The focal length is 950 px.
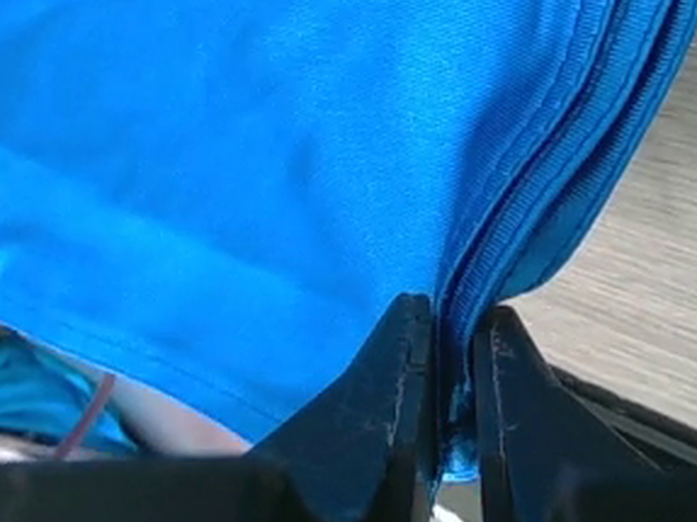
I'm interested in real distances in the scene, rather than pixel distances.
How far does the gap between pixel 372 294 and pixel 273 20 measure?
5.4 cm

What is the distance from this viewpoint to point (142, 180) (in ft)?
0.68

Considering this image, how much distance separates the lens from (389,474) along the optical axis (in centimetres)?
8.0

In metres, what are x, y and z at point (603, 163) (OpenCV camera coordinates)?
(0.036, -0.014, 0.130)

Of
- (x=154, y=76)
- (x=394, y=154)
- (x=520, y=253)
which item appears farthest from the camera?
(x=154, y=76)

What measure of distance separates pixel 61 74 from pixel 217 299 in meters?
0.06

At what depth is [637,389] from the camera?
231mm

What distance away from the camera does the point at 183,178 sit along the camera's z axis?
20.1cm

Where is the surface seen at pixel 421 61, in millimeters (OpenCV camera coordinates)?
(12, -33, 157)

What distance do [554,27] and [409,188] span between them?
0.04 meters

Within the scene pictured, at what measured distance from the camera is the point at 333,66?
0.17 m

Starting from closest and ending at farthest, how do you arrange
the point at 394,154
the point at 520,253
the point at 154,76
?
the point at 520,253
the point at 394,154
the point at 154,76

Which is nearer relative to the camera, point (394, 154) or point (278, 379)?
point (394, 154)

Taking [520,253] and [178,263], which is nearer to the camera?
[520,253]

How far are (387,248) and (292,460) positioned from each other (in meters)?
0.10

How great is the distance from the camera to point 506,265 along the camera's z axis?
0.13 metres

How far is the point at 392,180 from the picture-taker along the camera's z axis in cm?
17.2

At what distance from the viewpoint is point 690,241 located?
6.86 inches

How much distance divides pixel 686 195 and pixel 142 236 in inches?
4.46

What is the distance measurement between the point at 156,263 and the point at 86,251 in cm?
1.8

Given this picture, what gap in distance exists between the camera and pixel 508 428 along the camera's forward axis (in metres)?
0.09

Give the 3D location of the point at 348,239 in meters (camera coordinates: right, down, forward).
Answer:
(0.000, -0.004, 0.181)
